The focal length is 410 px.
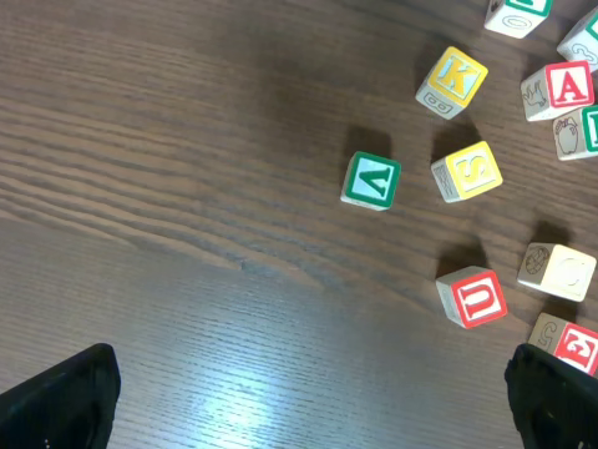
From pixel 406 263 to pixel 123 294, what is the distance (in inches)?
7.88

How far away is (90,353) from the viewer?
87 mm

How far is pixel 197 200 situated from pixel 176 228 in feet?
0.08

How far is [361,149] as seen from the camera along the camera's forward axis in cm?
28.7

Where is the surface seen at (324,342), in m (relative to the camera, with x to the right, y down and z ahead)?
(0.018, 0.083, 0.284)

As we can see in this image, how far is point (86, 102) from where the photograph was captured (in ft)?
0.95

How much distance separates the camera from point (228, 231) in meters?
0.29

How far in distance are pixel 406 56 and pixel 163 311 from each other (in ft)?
0.82

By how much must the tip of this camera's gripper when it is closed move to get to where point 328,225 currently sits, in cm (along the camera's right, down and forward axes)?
(1.9, -3.4, 19.1)

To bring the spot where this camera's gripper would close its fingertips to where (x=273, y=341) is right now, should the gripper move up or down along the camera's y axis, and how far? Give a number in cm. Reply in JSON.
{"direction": "down", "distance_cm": 4.8}

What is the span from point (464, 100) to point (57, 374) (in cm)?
25.9

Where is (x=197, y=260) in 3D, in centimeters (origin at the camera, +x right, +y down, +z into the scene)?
(-7.1, 2.5, 28.6)

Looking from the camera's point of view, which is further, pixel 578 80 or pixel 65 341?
pixel 65 341

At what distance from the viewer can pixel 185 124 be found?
0.29 metres

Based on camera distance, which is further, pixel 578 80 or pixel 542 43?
pixel 542 43

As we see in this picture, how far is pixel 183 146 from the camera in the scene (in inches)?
11.35

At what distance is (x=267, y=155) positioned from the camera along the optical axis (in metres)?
0.29

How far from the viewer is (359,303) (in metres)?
0.28

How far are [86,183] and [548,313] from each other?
1.120ft

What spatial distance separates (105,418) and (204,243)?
7.79 inches

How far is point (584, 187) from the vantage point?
285mm

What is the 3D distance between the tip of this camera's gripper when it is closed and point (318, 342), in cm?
19.5

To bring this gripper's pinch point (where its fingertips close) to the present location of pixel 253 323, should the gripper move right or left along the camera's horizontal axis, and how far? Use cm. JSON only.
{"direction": "left", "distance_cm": 3.3}

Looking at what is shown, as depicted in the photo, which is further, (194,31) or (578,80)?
(194,31)

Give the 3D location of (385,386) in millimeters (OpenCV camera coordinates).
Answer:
(61, 114, 283)
